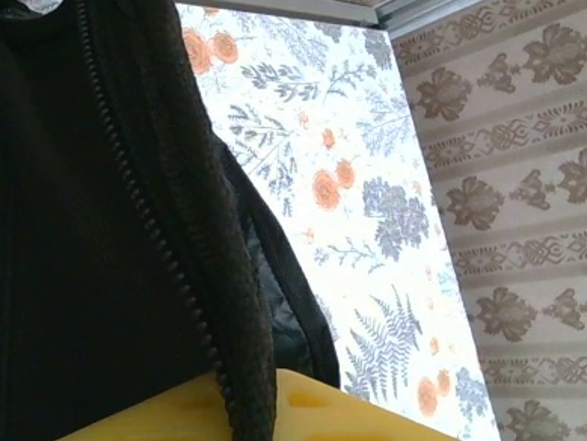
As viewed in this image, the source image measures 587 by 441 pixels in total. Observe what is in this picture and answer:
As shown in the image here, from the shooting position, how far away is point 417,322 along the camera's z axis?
0.628 meters

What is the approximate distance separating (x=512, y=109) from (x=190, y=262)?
2.294 ft

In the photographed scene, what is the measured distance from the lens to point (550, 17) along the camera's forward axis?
0.658 metres

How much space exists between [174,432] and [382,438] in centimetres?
2.5

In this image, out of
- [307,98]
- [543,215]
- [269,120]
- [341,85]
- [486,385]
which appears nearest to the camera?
[269,120]

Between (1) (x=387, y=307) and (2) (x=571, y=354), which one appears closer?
(1) (x=387, y=307)

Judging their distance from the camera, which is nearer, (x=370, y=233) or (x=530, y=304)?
(x=370, y=233)

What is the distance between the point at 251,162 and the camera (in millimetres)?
478

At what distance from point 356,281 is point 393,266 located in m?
0.068

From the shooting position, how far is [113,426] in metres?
0.073

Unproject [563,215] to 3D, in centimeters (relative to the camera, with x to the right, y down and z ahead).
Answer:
(30.3, -0.7, 69.1)

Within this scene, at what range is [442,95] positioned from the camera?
0.748 m

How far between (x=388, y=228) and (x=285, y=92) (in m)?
0.186

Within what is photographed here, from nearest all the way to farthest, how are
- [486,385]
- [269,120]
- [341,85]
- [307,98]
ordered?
[269,120]
[307,98]
[341,85]
[486,385]

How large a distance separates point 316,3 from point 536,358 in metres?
0.491

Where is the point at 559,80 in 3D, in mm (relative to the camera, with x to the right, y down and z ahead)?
(292, -155, 666)

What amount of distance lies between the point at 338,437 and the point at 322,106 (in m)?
0.516

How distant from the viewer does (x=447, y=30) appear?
2.395 feet

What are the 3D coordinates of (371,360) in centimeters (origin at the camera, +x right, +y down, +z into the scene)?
(7.0, 12.6, 55.3)

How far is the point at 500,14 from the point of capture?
27.11 inches

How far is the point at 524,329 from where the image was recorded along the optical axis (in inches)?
29.18

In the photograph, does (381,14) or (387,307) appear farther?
(381,14)

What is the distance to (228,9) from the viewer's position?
0.492 m
